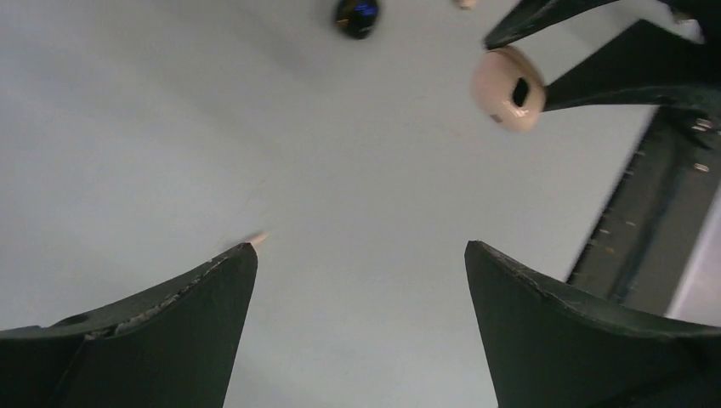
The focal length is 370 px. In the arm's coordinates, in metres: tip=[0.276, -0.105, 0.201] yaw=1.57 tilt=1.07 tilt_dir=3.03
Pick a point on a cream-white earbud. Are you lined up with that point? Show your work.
Cream-white earbud: at (509, 88)
Spot straight below the gripper: (322, 265)
Gap right in the image ≈ 0.098 m
Gap up in the image ≈ 0.100 m
Image right, in the arm's axes = (cos(yaw), sin(yaw)) = (cos(1.57), sin(1.57)) = (0.001, 1.000)
Image up, in the arm's axes = (-sin(yaw), cos(yaw)) = (-1.000, 0.001)
Move = gap right × image right + gap up × image up = 0.098 × (0.001, 1.000) + 0.100 × (-1.000, 0.001) = (-0.100, 0.098) m
New position = tip + move = (0.276, -0.105) + (-0.100, 0.098) = (0.176, -0.007) m
Distance to move = √((-0.100)² + 0.098²) = 0.140 m
Lined up (within 0.02 m)? 0.140 ≥ 0.02, so no
